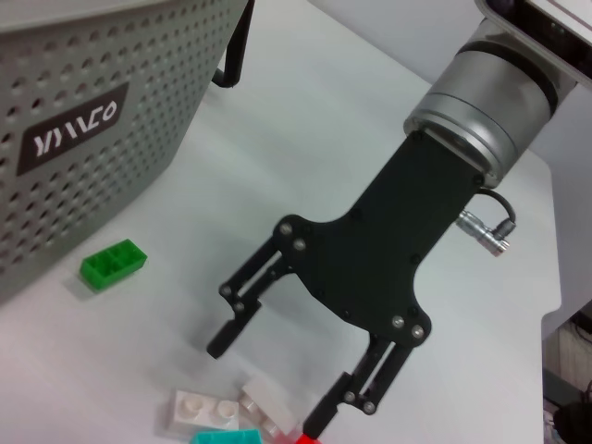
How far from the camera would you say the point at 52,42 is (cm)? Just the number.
16.8

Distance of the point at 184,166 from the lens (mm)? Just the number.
409

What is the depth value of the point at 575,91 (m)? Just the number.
0.798

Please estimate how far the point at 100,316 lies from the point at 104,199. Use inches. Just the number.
2.3

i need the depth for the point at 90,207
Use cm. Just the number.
27.3

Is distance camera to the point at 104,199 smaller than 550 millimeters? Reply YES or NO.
YES

